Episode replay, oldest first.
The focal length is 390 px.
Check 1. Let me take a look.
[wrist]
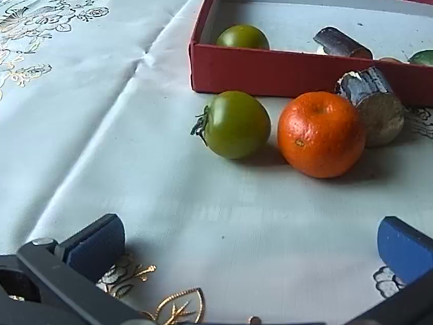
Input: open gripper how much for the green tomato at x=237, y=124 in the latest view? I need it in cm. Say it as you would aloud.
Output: Three centimetres.
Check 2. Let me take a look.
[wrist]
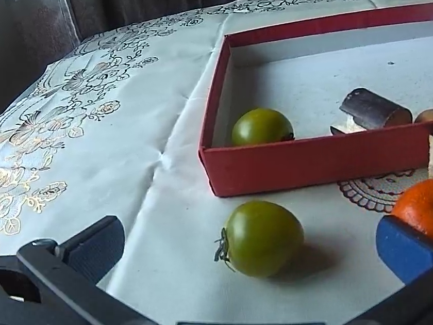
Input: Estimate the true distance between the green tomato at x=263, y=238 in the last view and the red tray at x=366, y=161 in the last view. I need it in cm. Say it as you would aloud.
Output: Eight centimetres.
